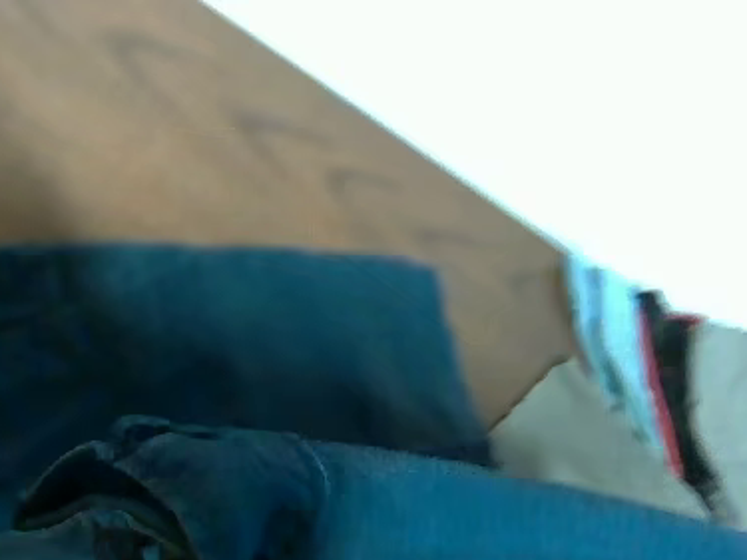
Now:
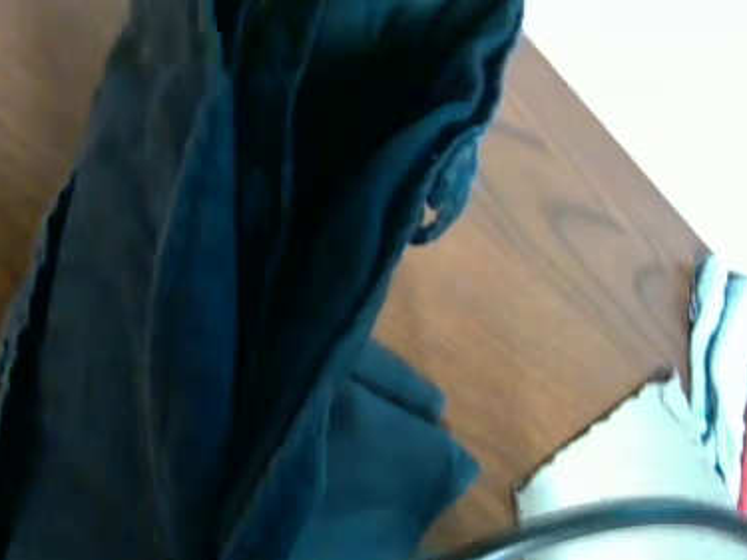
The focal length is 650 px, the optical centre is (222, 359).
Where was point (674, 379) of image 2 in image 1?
[572, 361]
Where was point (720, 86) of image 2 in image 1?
[517, 116]
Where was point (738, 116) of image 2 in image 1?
[540, 137]
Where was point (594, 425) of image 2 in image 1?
[515, 409]
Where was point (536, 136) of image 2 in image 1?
[392, 181]
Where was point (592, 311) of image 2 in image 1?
[483, 313]
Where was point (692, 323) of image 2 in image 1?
[571, 313]
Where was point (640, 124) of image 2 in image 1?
[473, 160]
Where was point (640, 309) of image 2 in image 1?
[525, 308]
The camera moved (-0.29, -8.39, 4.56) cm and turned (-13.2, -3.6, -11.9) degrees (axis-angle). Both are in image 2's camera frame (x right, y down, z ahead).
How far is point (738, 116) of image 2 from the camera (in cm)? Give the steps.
Match in image 1: (540, 137)
Lens distortion: small
Corrected for the turn = (540, 137) rotated by (13.2, 3.6, 11.9) degrees = (691, 30)
Shift in y = 30 − 116 = -86 px
Pixels from centre = 30 − 359 = -329 px
Depth = (focal length × move down − pixels from centre × move ahead) ÷ shift = (650 × (-8.39) − (-329) × 4.56) ÷ (-86) = (-5453.5 − (-1500.24)) ÷ (-86) = -3953.26 ÷ (-86) = 46.0 cm
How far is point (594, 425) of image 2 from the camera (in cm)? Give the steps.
Match in image 1: (515, 409)
Lens distortion: small
Corrected for the turn = (515, 409) rotated by (13.2, 3.6, 11.9) degrees = (563, 325)
Shift in y = 325 − 425 = -100 px
Pixels from centre = 325 − 359 = -34 px
Depth = (focal length × move down − pixels from centre × move ahead) ÷ shift = (650 × (-8.39) − (-34) × 4.56) ÷ (-100) = (-5453.5 − (-155.04)) ÷ (-100) = -5298.46 ÷ (-100) = 53.0 cm
